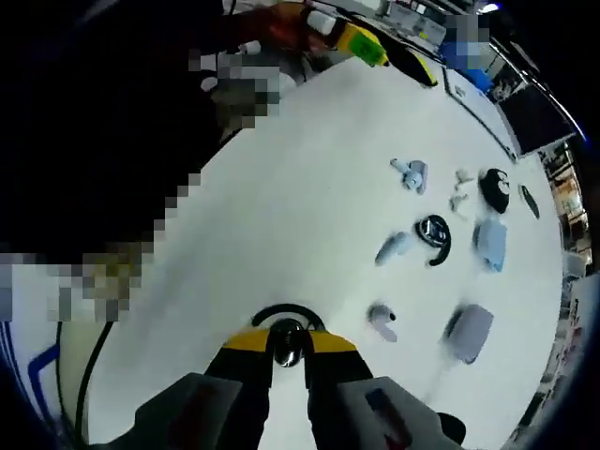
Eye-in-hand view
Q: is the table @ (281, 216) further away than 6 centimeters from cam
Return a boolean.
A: true
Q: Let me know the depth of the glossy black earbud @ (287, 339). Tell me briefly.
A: Approximately 11.1 centimeters.
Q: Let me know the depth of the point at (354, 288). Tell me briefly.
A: 13.4 centimeters, roughly.
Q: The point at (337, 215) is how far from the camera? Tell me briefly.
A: 14.8 centimeters.
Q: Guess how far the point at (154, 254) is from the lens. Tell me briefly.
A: Roughly 13.3 centimeters.
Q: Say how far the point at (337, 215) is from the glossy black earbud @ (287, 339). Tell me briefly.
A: Around 9.6 centimeters.
